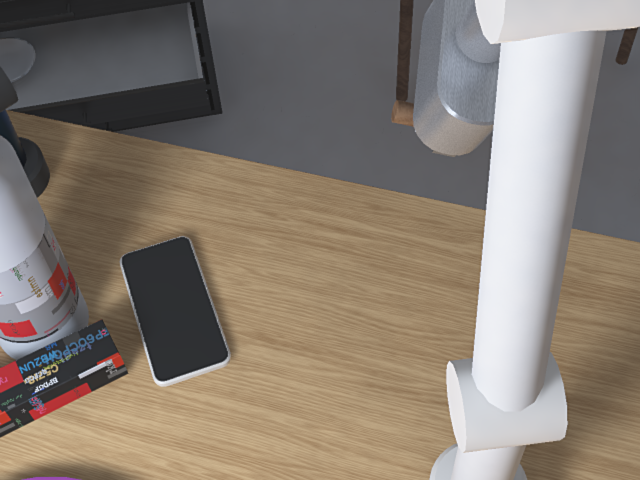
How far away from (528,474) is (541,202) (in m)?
0.403

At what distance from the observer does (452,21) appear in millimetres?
710

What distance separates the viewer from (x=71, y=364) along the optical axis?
0.849 m

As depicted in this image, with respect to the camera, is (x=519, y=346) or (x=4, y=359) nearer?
(x=519, y=346)

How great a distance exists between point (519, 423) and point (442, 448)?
8.95 inches

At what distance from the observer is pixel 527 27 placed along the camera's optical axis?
1.332 feet

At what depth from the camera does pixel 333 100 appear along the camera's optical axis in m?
2.236

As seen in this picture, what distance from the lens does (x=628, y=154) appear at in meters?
2.116

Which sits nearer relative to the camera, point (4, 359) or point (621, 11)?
point (621, 11)

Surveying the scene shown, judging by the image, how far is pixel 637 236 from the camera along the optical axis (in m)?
1.994

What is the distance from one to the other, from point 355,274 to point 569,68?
0.526 meters

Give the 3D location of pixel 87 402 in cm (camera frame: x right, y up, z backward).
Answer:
(-21.2, -14.8, -86.9)

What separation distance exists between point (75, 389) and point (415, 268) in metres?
0.341

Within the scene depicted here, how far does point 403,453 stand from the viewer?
32.75 inches

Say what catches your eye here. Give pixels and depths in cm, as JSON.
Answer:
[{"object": "phone", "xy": [174, 311], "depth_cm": 91.0}]

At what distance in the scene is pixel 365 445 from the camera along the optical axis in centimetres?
83.7

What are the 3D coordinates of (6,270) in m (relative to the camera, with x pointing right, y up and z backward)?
(-0.252, -0.024, -0.767)

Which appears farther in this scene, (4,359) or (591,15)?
(4,359)
